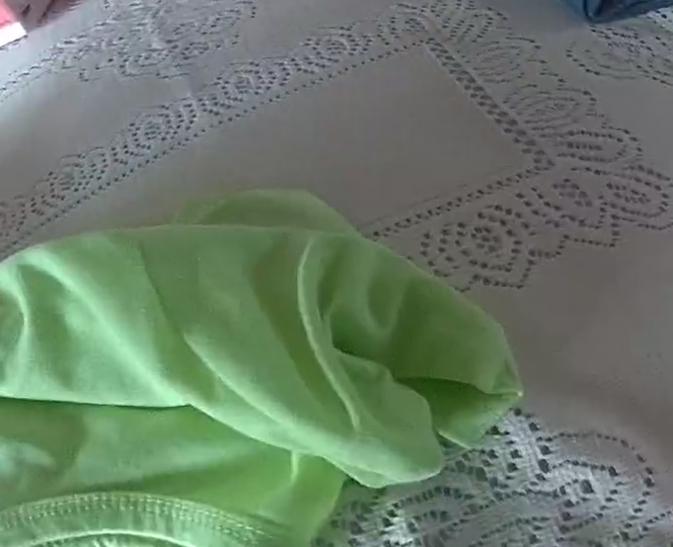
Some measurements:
Prompt: What's the range from the camera to the spot at pixel (482, 66) (mm)? Return JSON.
Response: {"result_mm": 249}

Prompt: Check the photo: how much farther is the spot at pixel (663, 219) than the spot at pixel (407, 321) (mm)? Return JSON.
Response: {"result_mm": 31}

Prompt: Does the gap between the lens and the spot at pixel (510, 274) exceed 100 mm? Return JSON.
Response: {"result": true}

Prompt: How far into the scene is the spot at pixel (516, 496), counting from the camera (mm)? Return JSON.
Response: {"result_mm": 155}

